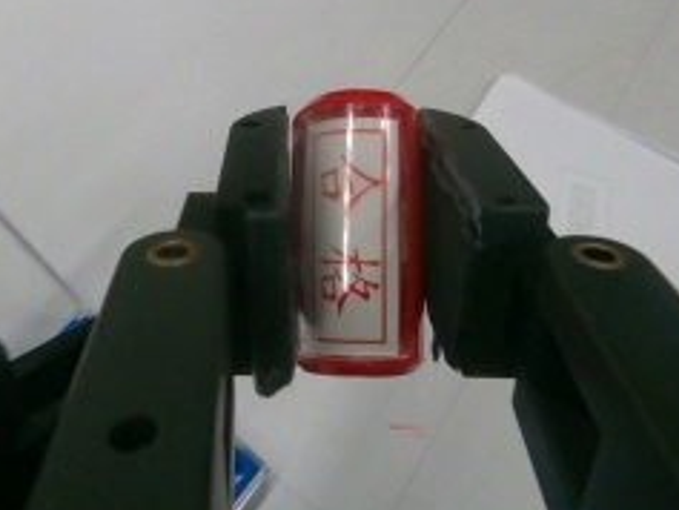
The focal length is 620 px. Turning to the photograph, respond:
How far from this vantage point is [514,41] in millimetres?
306

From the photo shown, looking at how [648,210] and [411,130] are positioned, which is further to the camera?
[648,210]

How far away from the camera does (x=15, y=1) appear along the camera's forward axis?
28.6cm

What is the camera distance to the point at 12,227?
0.788ft

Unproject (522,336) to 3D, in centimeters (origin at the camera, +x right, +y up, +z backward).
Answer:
(2.5, -1.1, -8.8)

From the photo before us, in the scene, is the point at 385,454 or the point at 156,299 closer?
the point at 156,299

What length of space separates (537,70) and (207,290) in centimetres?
27.0

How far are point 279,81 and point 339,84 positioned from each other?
0.028 meters

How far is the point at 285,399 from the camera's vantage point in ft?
0.742

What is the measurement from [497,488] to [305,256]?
156 mm

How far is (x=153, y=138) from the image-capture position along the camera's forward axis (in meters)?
0.263

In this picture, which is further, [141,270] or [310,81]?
[310,81]

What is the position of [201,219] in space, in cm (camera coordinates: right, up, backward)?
(-2.1, 0.6, -9.4)

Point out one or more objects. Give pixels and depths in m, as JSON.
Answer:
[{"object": "red stamp", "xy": [356, 247], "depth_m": 0.102}]

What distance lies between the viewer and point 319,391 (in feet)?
0.750

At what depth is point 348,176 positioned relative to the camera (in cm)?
10.2

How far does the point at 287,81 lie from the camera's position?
0.283 m

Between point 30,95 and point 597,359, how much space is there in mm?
271
